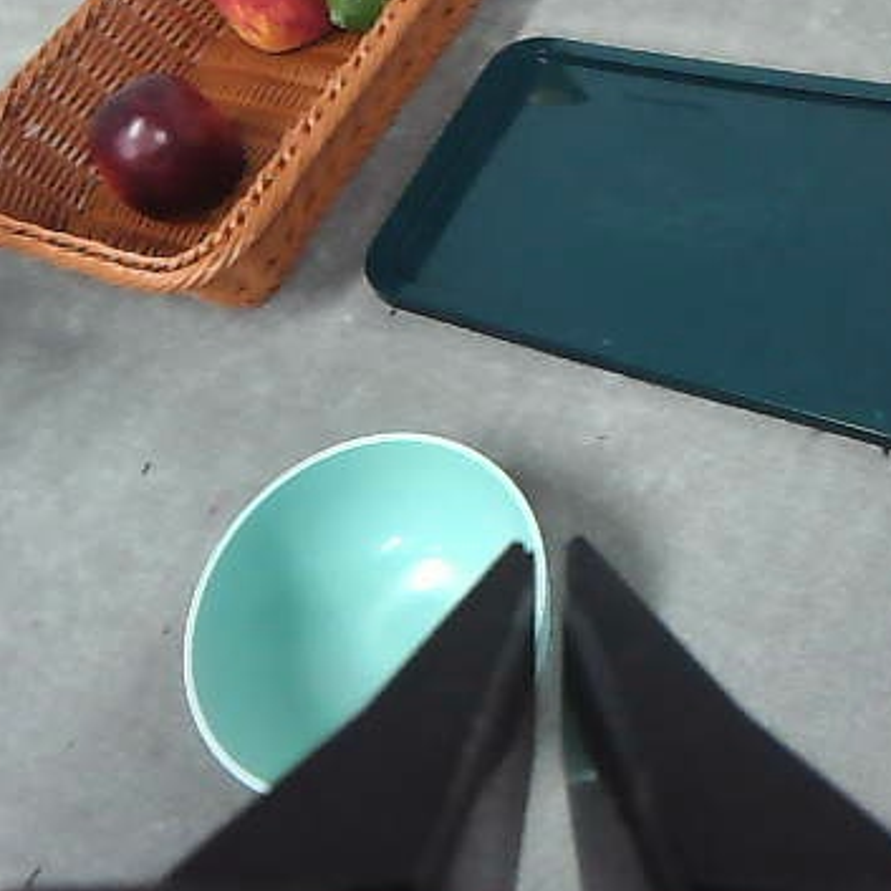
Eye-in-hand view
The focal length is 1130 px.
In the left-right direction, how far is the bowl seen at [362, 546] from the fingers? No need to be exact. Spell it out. seven centimetres left
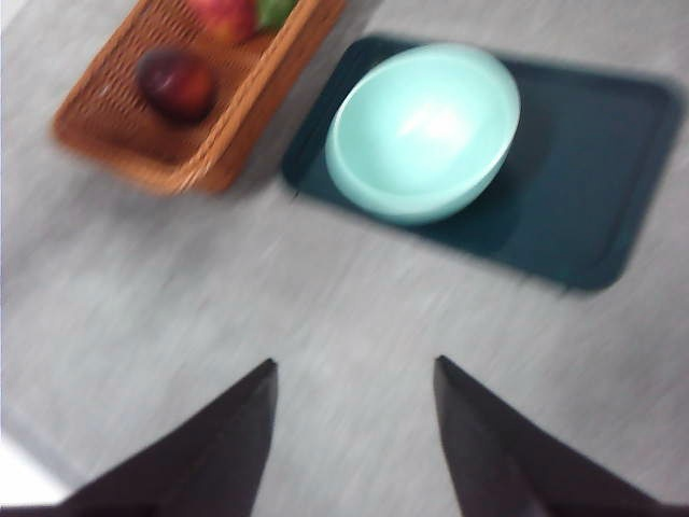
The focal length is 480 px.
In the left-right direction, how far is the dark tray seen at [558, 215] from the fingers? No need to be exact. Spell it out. thirteen centimetres right
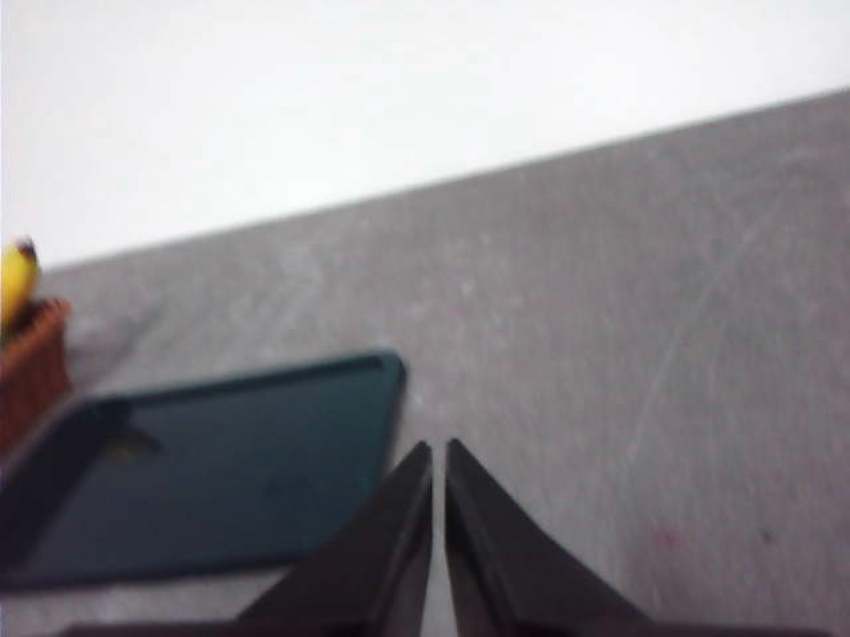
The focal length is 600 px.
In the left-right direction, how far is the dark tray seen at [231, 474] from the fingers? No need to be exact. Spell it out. twelve centimetres left
